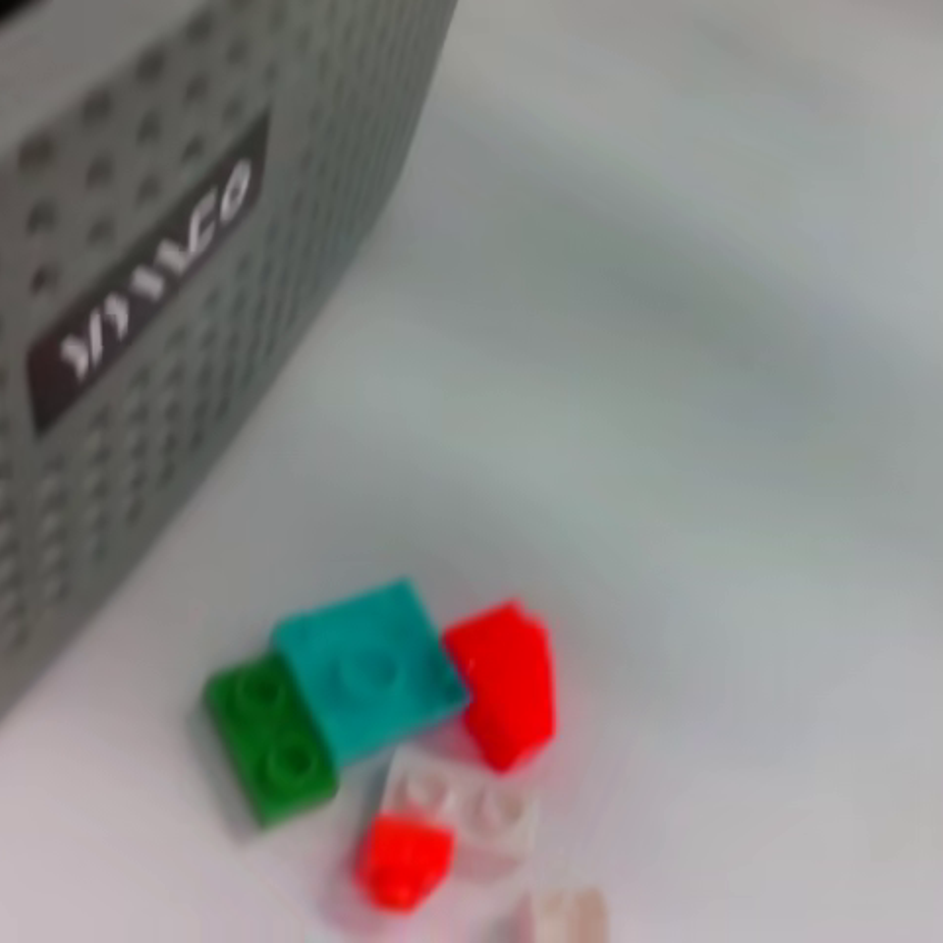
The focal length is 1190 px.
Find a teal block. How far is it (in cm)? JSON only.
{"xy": [370, 674], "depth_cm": 24.3}
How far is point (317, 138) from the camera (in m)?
0.209
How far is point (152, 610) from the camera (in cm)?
24.4
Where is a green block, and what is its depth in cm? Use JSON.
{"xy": [272, 737], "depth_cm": 23.0}
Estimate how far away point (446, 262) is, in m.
0.325
